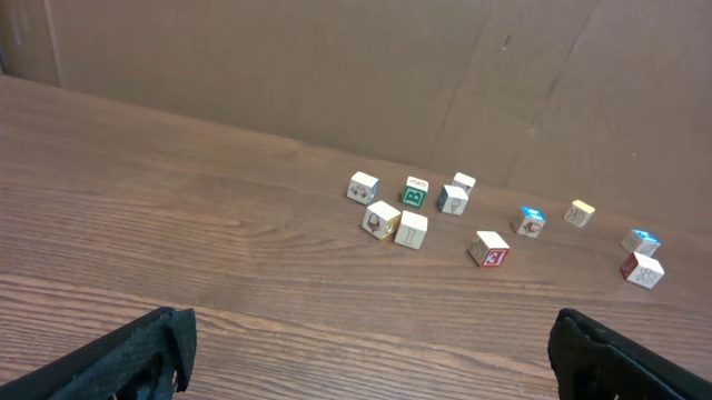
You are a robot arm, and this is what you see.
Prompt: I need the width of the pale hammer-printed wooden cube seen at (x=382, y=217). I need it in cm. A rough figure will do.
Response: About 4 cm.

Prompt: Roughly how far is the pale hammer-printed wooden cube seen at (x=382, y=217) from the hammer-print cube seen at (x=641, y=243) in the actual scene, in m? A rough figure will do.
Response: It's about 0.41 m.

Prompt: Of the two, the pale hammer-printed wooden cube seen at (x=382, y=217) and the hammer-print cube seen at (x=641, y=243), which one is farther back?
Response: The hammer-print cube is further away.

